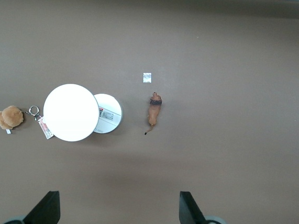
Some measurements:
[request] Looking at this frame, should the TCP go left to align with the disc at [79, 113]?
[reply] Yes.
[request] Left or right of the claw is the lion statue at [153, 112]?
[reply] Right.
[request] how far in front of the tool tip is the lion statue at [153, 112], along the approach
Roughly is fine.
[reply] Approx. 42 cm.
